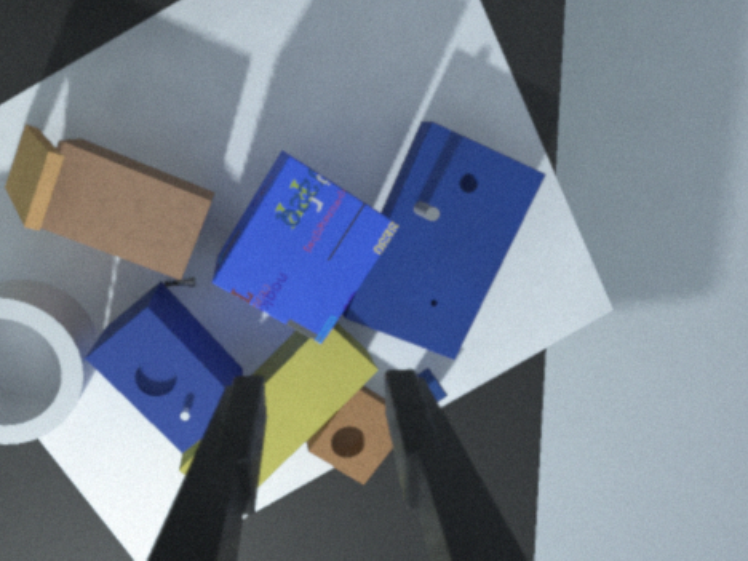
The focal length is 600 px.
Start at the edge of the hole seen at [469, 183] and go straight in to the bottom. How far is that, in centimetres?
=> 1.2
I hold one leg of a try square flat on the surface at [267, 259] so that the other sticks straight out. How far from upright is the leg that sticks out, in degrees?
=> 0
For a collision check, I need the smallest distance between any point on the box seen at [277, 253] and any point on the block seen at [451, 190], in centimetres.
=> 0.6
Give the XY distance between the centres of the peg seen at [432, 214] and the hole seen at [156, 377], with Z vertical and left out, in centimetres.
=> 21.0
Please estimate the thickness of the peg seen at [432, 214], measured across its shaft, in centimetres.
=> 0.9
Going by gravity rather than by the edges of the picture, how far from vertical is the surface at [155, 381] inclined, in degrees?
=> 90
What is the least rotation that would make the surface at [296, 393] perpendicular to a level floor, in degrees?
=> 90
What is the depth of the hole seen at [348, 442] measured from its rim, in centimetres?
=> 1.6
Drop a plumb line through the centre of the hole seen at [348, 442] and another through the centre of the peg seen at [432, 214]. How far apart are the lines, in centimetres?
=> 19.1
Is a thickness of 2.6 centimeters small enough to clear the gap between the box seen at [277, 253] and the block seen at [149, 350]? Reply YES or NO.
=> YES
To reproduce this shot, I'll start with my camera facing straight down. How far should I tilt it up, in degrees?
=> 19
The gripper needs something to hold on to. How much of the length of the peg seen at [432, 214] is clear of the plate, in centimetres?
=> 3.1
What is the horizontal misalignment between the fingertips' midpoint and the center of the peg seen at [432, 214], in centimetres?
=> 10.5
